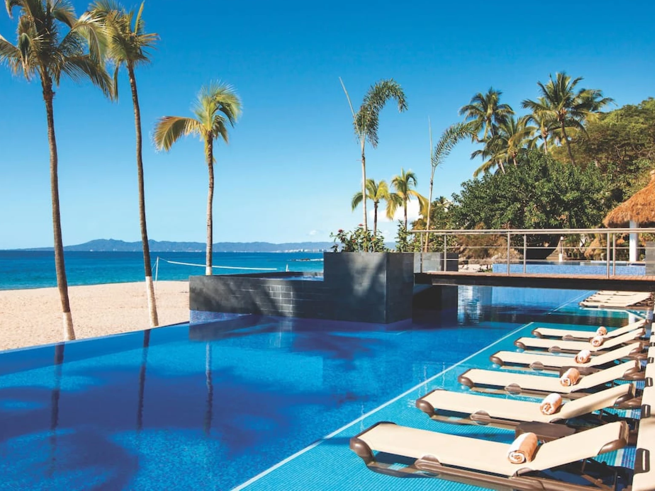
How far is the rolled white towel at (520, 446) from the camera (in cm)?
328.1
